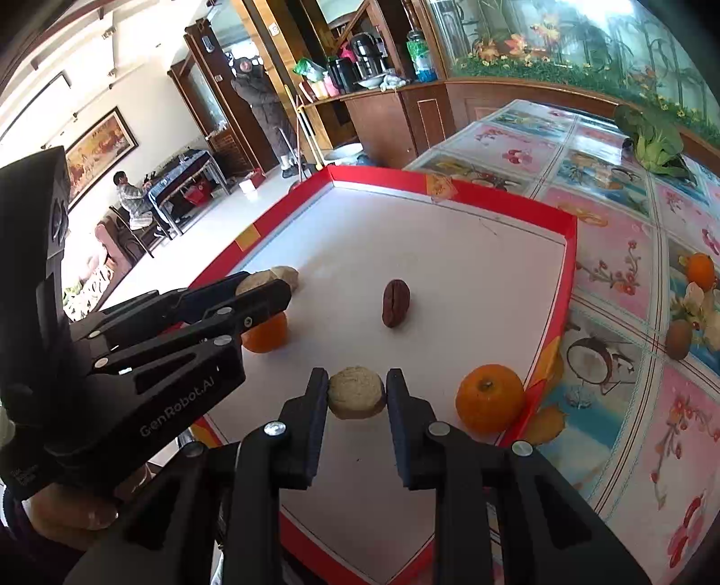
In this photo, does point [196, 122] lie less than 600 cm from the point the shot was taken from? Yes.
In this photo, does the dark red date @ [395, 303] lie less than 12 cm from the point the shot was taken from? No.
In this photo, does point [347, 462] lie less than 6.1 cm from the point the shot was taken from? No.
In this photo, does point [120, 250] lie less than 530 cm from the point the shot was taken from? Yes.
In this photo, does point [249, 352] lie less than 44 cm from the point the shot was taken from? Yes.
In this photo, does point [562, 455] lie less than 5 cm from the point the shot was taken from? No.
